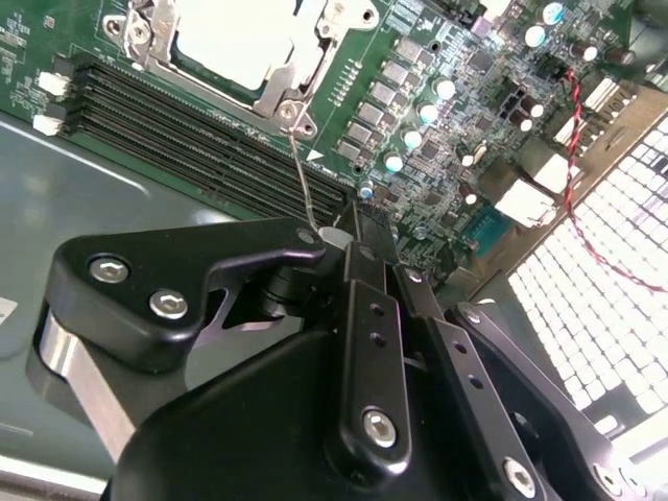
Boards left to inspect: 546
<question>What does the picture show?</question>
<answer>It shows a black robot gripper over a green computer motherboard in a metal case.</answer>
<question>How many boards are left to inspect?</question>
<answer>There are 546 boards left to inspect.</answer>
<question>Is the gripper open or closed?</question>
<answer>The gripper looks closed, with its fingers together.</answer>
<question>What's the camera depth reading for the point at 373,198?</question>
<answer>0.222 metres.</answer>
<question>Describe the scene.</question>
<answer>A black gripper with silver screws reaches over a green circuit board inside a metal chassis. The board has a row of long black memory slots, a processor socket with a metal frame, and many small components. A twisted red wire runs along the right side near a perforated metal panel.</answer>
